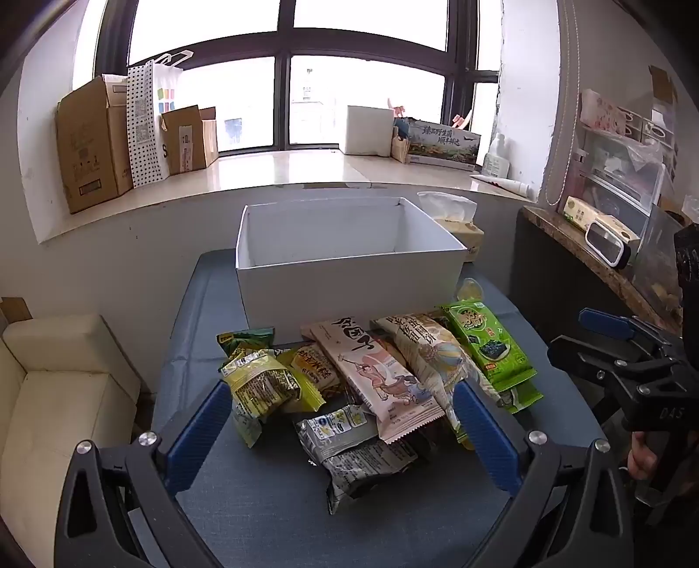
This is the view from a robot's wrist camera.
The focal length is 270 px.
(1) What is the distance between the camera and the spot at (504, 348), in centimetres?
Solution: 28.5 centimeters.
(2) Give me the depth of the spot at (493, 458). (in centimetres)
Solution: 7.0 centimeters.
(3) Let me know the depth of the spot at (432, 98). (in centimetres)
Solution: 87.8 centimeters.
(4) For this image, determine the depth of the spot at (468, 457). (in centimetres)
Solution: 22.9 centimeters.
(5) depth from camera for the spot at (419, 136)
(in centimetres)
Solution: 73.5 centimeters.
